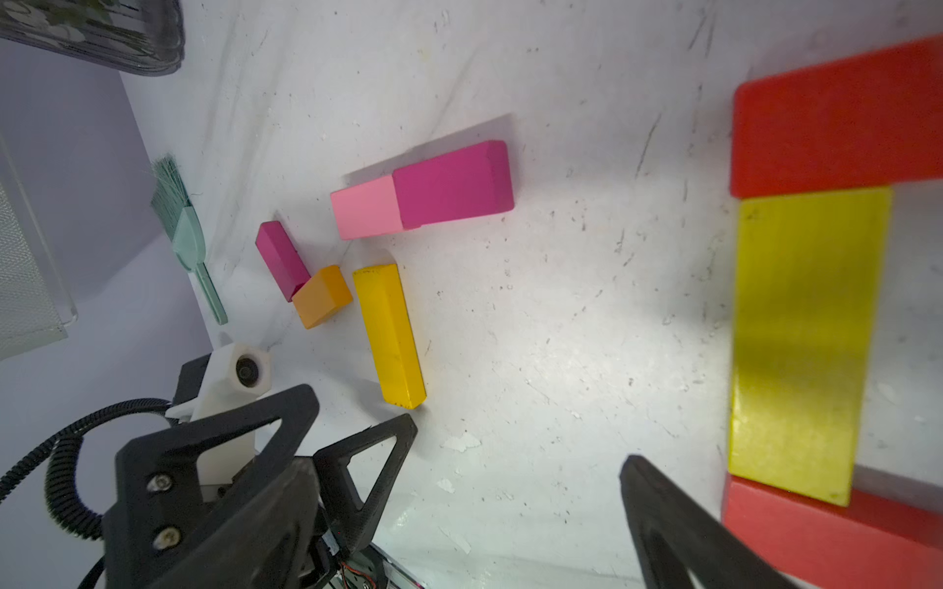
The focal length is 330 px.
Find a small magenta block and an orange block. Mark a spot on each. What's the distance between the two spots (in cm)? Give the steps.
Small magenta block: at (281, 260), depth ~ 27.0 cm
Orange block: at (322, 296), depth ~ 24.8 cm
Offset across the image ~ 5.0 cm
Depth offset = 27.0 - 24.8 = 2.2 cm
Straight-line distance = sqrt(offset across the image**2 + depth offset**2) = sqrt(5.0**2 + 2.2**2) = 5.5 cm
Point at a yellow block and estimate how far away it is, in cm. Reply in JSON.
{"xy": [801, 341], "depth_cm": 9.7}
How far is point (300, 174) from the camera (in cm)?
25.0
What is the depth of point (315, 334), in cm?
30.6
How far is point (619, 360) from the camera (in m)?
0.144
